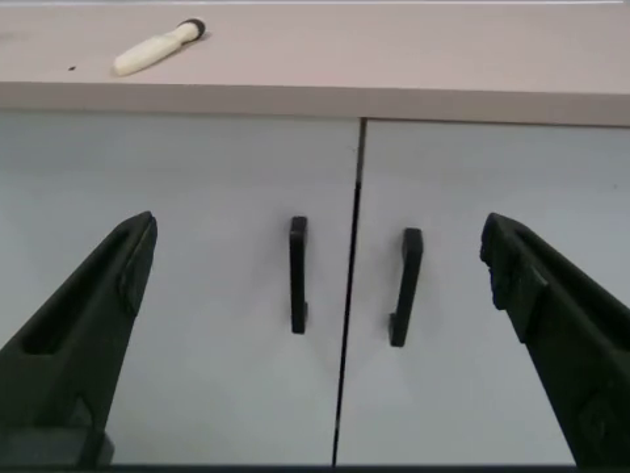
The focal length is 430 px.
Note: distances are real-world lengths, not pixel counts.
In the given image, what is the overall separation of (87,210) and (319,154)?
0.195m

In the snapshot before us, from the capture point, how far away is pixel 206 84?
26.9 cm

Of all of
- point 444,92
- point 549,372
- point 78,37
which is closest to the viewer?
point 549,372

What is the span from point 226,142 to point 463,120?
157mm

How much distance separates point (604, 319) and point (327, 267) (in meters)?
0.269

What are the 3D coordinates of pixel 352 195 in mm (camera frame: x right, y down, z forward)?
(27, -30, 315)

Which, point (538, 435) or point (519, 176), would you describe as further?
point (538, 435)

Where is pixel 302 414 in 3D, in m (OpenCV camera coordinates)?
(-0.015, 0.198, 0.476)

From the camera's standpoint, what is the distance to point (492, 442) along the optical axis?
48.3 cm

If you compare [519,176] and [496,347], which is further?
[496,347]

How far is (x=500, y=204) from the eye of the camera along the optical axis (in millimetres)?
313

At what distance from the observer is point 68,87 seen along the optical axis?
0.272 m

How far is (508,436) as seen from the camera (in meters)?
0.475

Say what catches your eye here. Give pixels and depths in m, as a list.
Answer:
- knife (158, 47): 0.317 m

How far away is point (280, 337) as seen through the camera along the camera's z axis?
406mm

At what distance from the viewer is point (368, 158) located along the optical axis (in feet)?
0.976

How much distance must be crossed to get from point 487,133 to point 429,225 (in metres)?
0.078

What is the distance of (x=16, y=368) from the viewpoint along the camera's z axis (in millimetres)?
69
